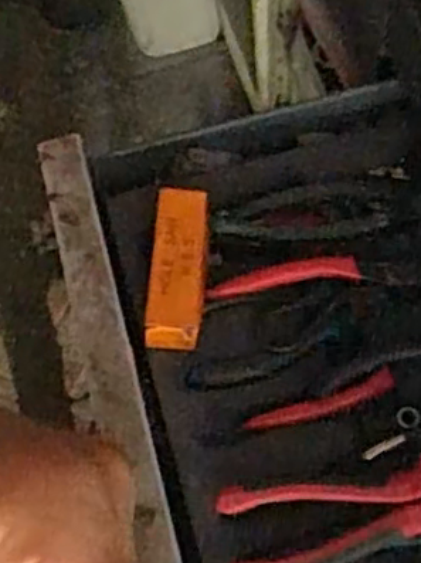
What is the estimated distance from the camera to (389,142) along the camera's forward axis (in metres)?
0.485

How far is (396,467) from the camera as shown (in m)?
0.401

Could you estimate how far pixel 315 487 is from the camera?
389 millimetres

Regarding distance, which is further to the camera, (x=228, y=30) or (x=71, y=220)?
(x=228, y=30)

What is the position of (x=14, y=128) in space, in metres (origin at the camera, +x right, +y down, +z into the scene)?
(-0.388, -0.305, 1.744)

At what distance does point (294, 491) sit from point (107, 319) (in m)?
0.127

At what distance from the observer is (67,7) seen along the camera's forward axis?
186.5 cm

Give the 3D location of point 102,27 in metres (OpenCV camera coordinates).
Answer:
(-0.221, -0.526, 1.801)

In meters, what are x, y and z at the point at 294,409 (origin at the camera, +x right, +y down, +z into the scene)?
(0.043, 0.065, 0.432)

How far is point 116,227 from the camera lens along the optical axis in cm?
49.4

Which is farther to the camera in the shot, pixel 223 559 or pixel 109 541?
pixel 223 559

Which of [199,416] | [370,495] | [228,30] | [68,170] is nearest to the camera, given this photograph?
[370,495]

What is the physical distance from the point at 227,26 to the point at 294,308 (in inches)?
47.43

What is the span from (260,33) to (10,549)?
4.038 feet

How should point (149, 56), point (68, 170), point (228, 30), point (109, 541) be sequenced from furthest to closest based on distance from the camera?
point (149, 56) → point (228, 30) → point (68, 170) → point (109, 541)

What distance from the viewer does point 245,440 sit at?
42.8 centimetres

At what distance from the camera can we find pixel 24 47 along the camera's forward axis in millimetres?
1914

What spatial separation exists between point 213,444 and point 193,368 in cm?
4.3

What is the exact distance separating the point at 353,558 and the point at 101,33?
62.35 inches

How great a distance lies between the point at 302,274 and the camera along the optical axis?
447 millimetres

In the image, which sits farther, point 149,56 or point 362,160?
point 149,56

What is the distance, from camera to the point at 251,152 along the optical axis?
20.01 inches

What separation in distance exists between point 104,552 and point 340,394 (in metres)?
0.245
